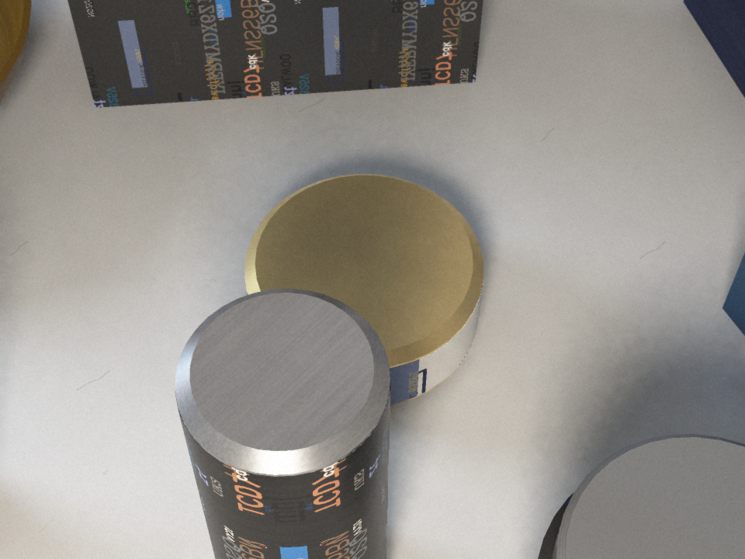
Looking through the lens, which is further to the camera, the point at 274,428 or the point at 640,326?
the point at 640,326

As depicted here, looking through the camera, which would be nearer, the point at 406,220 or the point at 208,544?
the point at 208,544

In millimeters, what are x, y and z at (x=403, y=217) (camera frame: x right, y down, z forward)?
(11, -23, 466)

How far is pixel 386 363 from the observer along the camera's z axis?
319mm

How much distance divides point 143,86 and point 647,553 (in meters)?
0.308

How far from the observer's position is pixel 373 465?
32.5 cm

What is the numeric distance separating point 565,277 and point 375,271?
8.4 centimetres

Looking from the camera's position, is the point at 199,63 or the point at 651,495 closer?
the point at 651,495

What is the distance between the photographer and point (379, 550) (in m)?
0.379

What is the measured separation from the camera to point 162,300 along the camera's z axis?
1.599 ft

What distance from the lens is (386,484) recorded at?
0.356m

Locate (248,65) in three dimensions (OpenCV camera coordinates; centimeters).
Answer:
(-5.1, -8.8, 53.0)

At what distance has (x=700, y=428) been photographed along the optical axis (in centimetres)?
45.6

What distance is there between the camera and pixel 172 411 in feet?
1.509

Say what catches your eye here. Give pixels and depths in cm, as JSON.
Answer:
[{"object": "can", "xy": [380, 268], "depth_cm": 45.3}]

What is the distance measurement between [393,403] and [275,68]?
0.159m

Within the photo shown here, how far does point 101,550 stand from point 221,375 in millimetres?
145

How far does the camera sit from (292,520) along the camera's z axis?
12.74 inches
